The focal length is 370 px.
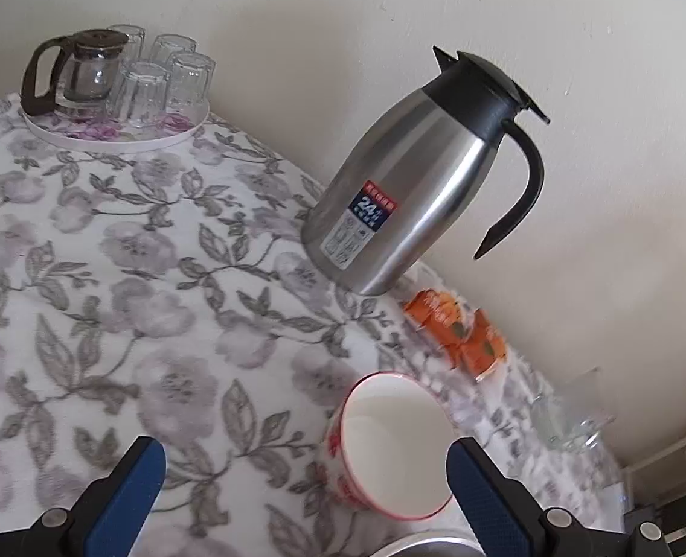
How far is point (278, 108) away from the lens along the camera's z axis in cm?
49.8

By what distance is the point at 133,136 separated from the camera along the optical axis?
36.7cm

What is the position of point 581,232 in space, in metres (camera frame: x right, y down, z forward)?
(0.339, -0.079, 0.446)

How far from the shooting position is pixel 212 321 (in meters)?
0.29

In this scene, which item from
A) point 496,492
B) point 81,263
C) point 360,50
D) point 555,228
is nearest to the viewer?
point 496,492

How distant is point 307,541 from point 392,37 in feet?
1.77

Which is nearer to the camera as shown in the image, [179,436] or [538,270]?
[179,436]

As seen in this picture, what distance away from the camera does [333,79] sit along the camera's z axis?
0.46 m

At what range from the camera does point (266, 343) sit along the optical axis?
0.985 feet

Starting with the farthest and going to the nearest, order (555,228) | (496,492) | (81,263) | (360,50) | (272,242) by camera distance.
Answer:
(555,228)
(360,50)
(272,242)
(81,263)
(496,492)

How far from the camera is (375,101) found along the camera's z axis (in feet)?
1.51

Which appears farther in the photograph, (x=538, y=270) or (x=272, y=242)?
(x=538, y=270)

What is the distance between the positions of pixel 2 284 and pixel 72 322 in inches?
3.00

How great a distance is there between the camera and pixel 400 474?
286 mm

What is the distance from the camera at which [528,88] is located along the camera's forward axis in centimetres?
38.0

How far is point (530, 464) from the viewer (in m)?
0.39

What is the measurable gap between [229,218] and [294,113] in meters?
0.22

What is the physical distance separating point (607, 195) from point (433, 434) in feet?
1.32

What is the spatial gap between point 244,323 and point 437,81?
10.88 inches

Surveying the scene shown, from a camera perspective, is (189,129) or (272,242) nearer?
(272,242)

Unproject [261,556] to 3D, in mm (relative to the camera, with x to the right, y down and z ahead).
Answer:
(-51, 183, 190)

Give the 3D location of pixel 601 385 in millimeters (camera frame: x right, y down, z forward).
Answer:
(360, 127, 403)

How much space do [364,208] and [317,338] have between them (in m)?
0.13
